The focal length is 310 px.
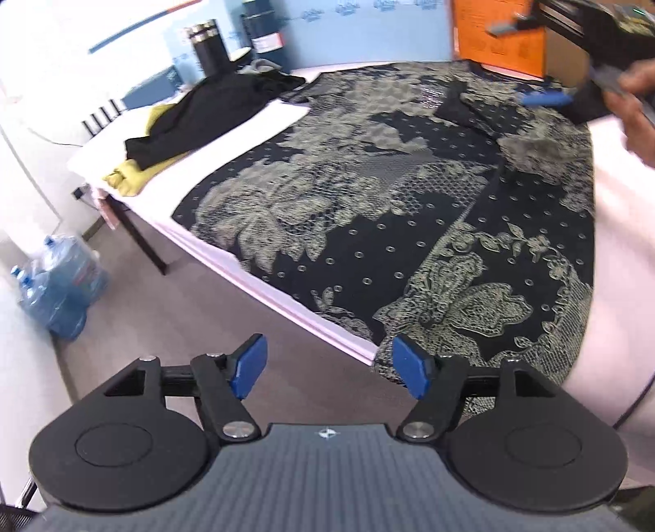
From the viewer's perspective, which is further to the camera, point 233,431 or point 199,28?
point 199,28

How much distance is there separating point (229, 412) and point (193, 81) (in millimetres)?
1192

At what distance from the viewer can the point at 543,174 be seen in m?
0.215

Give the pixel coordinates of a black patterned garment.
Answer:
(409, 213)

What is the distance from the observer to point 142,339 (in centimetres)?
115.2

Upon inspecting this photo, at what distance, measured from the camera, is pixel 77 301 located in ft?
4.133

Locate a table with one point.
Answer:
(281, 298)

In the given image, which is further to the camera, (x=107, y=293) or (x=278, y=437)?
(x=107, y=293)

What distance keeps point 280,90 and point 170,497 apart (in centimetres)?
65.9

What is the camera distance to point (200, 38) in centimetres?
50.4

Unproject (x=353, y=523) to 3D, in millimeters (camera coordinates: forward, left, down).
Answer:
(36, -4, 40)

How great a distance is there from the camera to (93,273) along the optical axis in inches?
52.52

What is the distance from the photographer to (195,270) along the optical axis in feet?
4.364

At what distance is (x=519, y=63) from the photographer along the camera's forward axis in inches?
16.47

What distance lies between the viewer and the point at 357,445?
57 mm

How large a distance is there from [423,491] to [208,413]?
54mm

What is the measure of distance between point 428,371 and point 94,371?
160.9cm

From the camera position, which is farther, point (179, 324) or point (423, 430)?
point (179, 324)

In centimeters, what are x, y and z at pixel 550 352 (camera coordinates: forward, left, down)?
(13.7, -12.8, 4.5)

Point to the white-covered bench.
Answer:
(254, 119)
